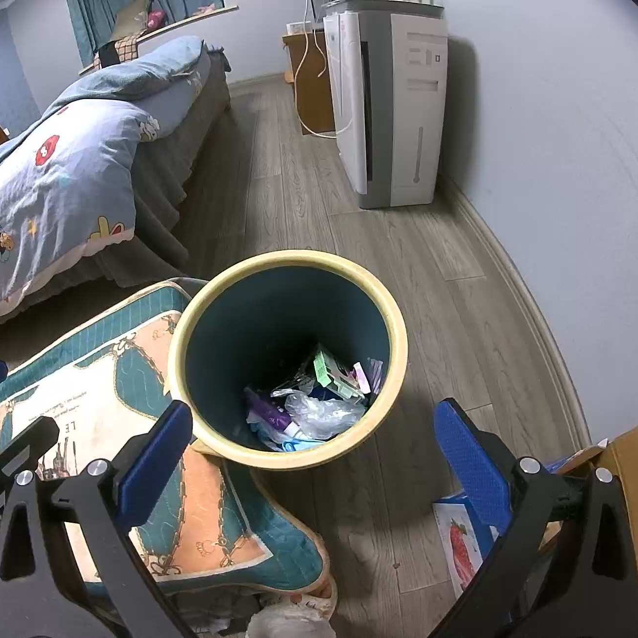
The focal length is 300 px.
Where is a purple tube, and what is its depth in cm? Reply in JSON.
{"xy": [263, 408], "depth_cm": 44.8}
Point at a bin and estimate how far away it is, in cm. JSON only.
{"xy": [274, 304], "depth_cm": 42.1}
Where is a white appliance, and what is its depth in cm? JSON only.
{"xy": [405, 87], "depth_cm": 51.7}
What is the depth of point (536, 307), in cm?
50.0
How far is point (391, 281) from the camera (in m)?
0.673
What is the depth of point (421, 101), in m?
0.547
